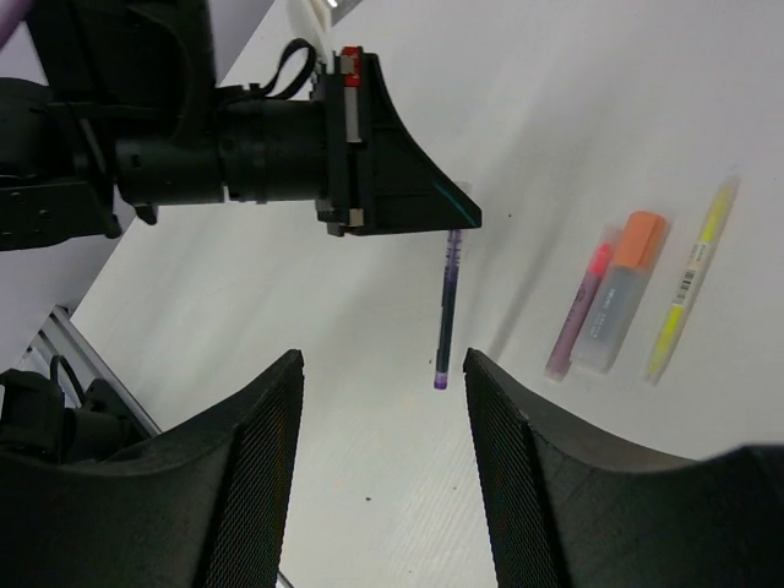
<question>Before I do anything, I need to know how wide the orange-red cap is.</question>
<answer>2.5 cm</answer>
